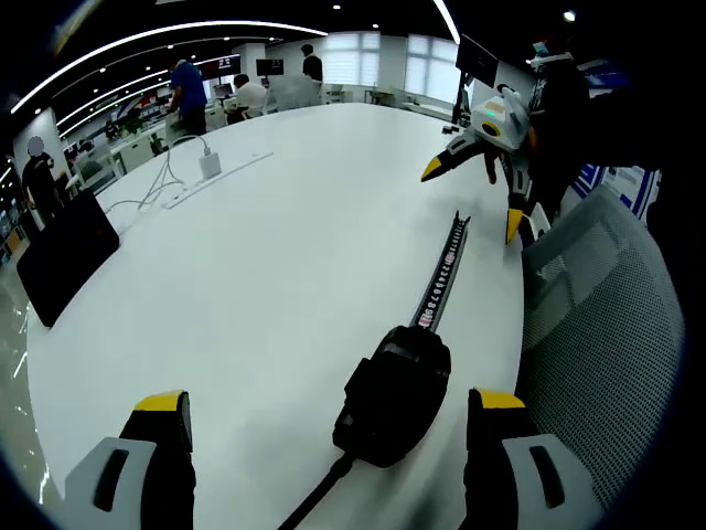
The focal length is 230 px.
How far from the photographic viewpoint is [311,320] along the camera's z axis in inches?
8.39

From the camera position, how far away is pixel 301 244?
28.0 cm

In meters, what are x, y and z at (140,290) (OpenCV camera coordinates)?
(-0.255, 0.014, 0.217)

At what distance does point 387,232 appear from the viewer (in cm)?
30.6

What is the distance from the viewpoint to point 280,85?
123.5cm

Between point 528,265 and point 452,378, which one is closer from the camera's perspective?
point 452,378

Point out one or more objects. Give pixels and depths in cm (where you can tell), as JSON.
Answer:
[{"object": "case", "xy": [395, 393], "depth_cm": 9.9}, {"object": "grey mesh chair", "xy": [602, 320]}]

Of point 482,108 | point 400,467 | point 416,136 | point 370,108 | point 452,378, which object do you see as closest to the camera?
point 400,467

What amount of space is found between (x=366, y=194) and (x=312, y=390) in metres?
0.312

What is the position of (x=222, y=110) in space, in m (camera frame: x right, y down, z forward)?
(-1.509, -2.133, 2.111)

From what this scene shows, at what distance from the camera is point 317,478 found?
0.123m

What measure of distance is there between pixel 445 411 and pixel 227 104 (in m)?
3.381

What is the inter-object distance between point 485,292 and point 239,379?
0.916 feet

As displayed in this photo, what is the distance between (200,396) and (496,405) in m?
0.207

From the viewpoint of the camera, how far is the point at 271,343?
0.195 meters

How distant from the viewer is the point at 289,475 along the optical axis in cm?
12.3

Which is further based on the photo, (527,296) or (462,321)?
(527,296)

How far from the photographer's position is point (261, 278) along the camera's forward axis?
24.3cm
